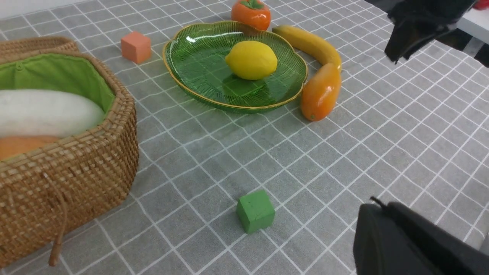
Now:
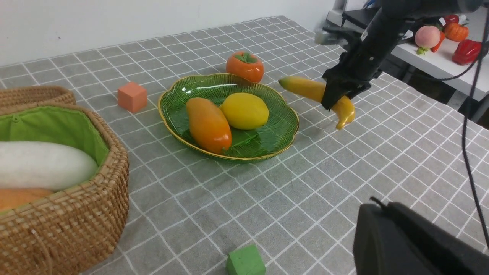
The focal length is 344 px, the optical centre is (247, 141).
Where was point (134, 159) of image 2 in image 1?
[142, 109]
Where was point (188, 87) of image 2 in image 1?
[193, 36]
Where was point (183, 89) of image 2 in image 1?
[187, 38]
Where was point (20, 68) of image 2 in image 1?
[20, 20]
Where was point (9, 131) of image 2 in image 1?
[13, 79]
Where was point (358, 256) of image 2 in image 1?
on the gripper
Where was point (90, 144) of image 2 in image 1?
[96, 92]
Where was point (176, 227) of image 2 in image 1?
[186, 175]
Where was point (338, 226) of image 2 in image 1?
[347, 173]
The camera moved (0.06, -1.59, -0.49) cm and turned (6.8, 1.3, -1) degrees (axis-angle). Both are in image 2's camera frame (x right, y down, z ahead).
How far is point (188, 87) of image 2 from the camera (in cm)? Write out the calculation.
In image 1: (193, 36)
Lens distortion: small
Without the rotation = (193, 36) rotated by (-6.8, -1.3, 1) degrees = (188, 78)
Parallax in y = 78 - 87 = -9 px, too small to triangulate
Depth ≈ 68.8 cm
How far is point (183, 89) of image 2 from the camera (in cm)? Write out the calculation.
In image 1: (187, 38)
Lens distortion: small
Without the rotation = (187, 38) rotated by (-6.8, -1.3, 1) degrees = (182, 80)
Parallax in y = 80 - 89 = -9 px, too small to triangulate
Depth ≈ 68.0 cm
